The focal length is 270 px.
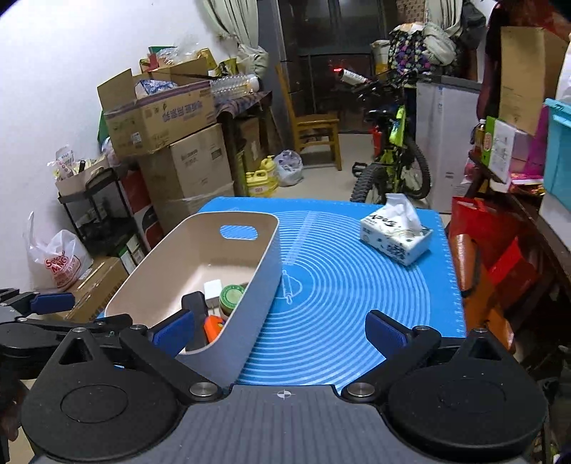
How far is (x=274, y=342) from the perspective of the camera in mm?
393

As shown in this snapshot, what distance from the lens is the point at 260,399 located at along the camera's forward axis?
0.181 feet

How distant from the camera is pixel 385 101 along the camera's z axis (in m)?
1.238

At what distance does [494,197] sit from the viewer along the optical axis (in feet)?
3.186

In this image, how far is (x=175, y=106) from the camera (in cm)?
93.9

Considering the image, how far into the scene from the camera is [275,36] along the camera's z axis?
1.790m

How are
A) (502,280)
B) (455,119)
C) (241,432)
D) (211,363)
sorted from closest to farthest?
(241,432), (211,363), (502,280), (455,119)

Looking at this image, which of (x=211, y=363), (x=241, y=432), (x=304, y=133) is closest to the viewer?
(x=241, y=432)

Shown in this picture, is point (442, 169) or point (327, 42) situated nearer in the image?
point (442, 169)

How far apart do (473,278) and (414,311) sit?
0.364m

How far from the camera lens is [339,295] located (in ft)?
1.485

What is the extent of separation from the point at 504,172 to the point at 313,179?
4.829 ft

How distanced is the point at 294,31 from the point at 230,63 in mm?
1274

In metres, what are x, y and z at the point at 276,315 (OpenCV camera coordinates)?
(-0.013, 0.108, 0.436)

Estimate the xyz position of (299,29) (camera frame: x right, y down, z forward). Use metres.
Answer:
(0.171, -2.519, 2.256)

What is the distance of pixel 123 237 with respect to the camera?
1.140 metres

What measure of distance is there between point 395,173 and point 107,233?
51.60 inches

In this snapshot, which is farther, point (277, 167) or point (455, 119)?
point (277, 167)

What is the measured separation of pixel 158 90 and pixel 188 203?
551mm

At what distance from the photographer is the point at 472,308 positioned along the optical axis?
0.576m

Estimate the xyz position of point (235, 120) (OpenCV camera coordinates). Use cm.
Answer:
(-30.7, -81.1, 151.0)

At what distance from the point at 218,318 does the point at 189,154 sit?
0.913 m
